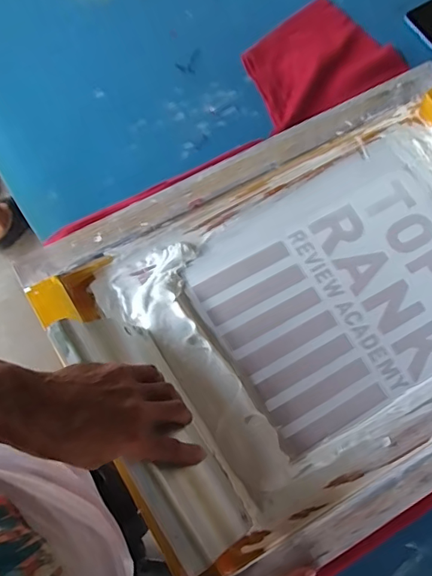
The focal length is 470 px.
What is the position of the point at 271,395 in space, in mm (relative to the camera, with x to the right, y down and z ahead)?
(68, 132, 529)

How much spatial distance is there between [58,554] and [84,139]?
53.0cm

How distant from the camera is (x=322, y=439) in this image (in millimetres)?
502

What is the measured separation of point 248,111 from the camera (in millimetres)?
707

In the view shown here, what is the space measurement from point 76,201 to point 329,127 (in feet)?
1.121

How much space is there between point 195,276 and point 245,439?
8.22 inches

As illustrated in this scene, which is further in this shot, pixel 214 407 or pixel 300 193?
pixel 300 193

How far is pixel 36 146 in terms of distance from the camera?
69.9cm

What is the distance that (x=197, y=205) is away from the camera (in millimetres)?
605

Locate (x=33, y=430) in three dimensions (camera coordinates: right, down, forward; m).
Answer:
(-0.136, 0.114, 0.362)

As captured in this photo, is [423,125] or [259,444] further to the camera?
[423,125]

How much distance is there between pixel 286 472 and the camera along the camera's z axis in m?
0.484

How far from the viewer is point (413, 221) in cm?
61.7

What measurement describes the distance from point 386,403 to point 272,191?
1.021ft

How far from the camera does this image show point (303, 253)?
602mm

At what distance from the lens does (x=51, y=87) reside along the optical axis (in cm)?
73.2

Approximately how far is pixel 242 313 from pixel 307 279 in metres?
0.092

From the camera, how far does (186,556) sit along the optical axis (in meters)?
0.358

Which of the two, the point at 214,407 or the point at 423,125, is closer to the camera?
the point at 214,407

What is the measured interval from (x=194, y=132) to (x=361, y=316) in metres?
0.338

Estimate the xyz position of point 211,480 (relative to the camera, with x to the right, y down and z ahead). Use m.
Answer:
(-0.002, 0.193, 0.437)
